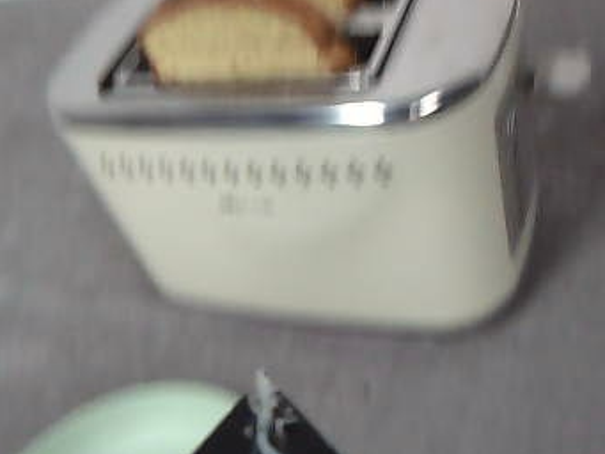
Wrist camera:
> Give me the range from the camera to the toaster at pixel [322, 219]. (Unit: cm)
Looks like 41.2cm.
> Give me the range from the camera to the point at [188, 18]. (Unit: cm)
Around 38.6cm.
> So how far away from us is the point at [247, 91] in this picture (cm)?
39.0cm from the camera.
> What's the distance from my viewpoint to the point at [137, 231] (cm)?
The depth is 48.0cm.
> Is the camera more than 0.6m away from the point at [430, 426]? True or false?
False.
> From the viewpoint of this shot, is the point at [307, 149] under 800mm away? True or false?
True.
